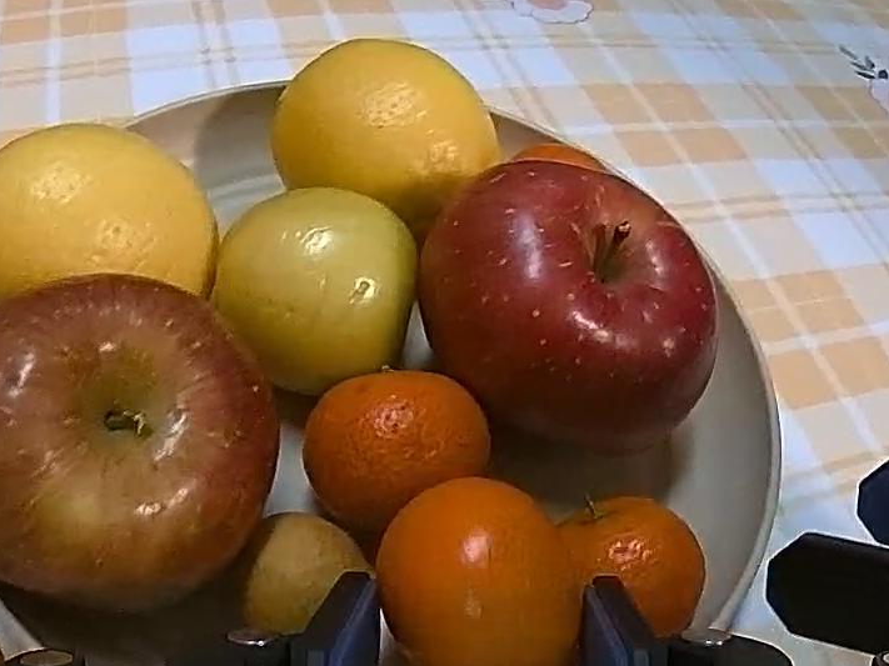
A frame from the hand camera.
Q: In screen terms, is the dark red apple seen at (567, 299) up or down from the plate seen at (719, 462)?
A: Up
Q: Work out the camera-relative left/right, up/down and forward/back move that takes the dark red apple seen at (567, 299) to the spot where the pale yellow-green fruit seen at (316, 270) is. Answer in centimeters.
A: 5.1 cm to the left / 0.7 cm up / 1.1 cm forward
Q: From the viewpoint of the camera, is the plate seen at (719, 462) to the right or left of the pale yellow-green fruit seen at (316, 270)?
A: Right
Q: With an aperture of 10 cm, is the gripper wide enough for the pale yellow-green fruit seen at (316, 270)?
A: Yes
